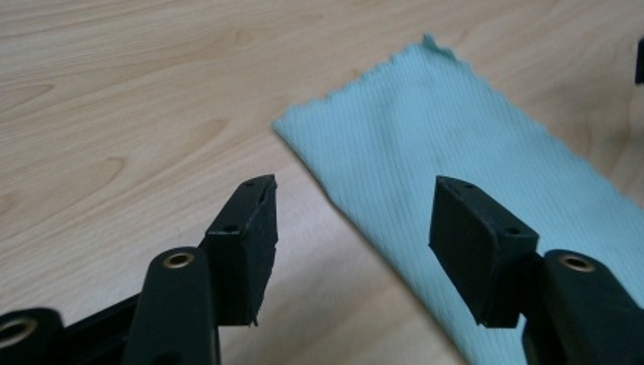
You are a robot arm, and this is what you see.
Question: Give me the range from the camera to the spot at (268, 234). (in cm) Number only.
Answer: 8.7

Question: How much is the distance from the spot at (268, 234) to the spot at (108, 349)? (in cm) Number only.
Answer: 4.0

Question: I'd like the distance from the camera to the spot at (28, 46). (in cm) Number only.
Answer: 18.3

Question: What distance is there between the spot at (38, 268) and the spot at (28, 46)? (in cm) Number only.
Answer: 13.7

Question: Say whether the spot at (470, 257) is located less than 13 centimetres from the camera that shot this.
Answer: yes

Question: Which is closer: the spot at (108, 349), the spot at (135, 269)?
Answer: spot at (108, 349)

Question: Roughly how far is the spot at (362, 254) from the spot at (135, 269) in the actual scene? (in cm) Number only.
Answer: 8.9

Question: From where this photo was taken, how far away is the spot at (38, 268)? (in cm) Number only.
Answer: 12.3

